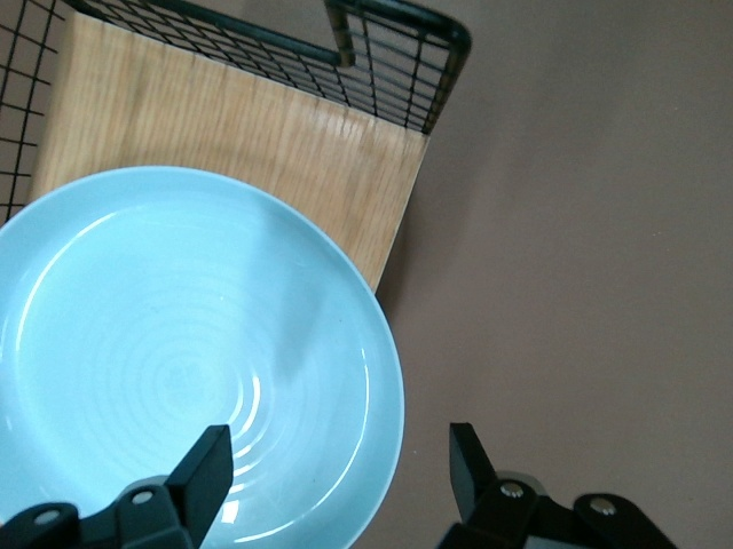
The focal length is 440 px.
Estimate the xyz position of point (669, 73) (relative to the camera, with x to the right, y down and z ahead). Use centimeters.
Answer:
(21.5, -14.5, 31.5)

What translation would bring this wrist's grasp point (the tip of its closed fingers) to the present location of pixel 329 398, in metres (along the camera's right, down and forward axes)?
(-0.005, -0.011, 0.014)

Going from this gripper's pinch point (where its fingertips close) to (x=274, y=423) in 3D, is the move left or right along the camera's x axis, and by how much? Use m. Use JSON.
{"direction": "left", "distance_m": 0.028}

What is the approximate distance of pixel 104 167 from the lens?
0.177 metres

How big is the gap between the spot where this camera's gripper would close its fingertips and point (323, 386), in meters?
0.022

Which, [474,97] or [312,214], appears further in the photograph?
[474,97]

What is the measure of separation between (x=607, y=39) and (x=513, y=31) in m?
0.067

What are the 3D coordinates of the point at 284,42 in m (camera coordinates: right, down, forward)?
(-0.026, -0.071, 0.133)

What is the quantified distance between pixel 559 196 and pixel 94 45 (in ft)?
0.975

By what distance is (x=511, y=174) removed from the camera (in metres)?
0.329

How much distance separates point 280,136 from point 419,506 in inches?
12.86

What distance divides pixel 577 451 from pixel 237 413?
11.70 inches

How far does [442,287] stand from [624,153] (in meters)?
0.166

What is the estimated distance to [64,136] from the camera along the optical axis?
17.5cm

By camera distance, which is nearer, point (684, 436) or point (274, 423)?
point (274, 423)

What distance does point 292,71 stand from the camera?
157 millimetres

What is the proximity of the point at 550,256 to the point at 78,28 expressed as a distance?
312 millimetres

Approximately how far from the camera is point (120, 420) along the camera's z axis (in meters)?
0.181

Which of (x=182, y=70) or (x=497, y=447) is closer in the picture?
(x=182, y=70)

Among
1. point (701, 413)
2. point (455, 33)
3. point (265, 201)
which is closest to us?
point (455, 33)

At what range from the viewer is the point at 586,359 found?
0.347 metres

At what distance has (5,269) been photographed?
157 millimetres

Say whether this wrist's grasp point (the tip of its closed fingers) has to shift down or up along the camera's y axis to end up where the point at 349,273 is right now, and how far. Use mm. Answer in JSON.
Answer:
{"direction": "up", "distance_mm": 61}

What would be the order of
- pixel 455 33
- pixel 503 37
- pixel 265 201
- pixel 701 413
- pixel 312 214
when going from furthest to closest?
pixel 701 413 > pixel 503 37 > pixel 312 214 > pixel 265 201 > pixel 455 33

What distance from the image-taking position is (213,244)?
0.168m

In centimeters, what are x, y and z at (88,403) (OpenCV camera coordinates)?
(-11.4, 5.2, 17.9)

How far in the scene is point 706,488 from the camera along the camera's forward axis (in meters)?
0.357
